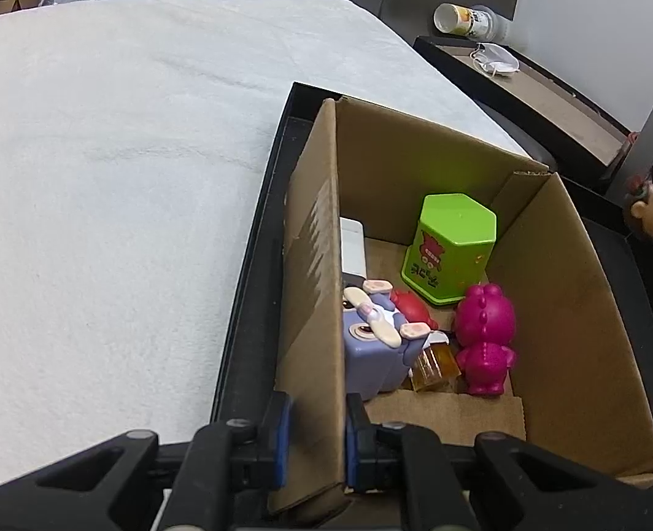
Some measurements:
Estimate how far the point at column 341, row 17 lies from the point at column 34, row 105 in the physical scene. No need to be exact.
467mm

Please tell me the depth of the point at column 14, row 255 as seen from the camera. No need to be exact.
234mm

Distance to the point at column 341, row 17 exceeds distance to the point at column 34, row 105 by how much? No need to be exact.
296mm

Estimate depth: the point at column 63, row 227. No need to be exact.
258mm

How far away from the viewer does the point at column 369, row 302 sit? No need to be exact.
227mm

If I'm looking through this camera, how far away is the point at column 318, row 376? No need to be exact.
145mm

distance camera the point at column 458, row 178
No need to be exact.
280mm

